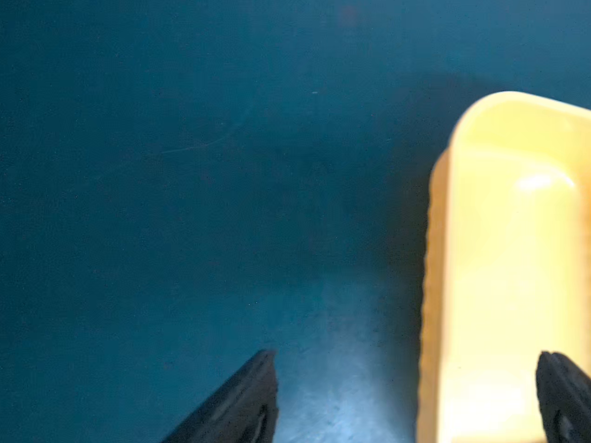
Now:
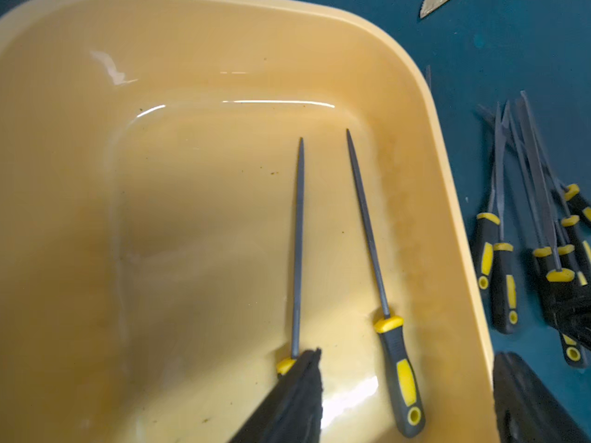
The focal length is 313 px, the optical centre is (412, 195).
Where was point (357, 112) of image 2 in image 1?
[578, 182]
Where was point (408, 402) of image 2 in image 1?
hidden
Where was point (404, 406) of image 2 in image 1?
hidden
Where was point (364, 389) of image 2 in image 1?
hidden
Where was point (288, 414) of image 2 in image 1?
on the gripper
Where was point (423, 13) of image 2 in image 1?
out of view
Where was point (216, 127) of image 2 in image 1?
[491, 170]
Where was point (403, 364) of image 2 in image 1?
hidden
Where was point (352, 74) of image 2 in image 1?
out of view
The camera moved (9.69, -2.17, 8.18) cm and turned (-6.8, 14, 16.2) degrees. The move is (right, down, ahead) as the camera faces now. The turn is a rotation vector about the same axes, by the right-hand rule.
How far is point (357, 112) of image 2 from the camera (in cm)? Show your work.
Match in image 1: (578, 182)
Lens distortion: small
Without the rotation = (578, 182) rotated by (6.8, -14, -16.2) degrees = (478, 115)
Shift in x = 478 − 357 = 121 px
Pixels from centre = 478 − 412 = 66 px
Depth = (focal length × move right − pixels from centre × move ahead) ÷ shift = (313 × 9.69 − 66 × 8.18) ÷ 121 = (3032.97 − 539.88) ÷ 121 = 2493.09 ÷ 121 = 20.6 cm
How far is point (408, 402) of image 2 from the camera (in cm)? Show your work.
Match in image 1: hidden, so can't triangulate
Depth by eye ≈ 17.6 cm
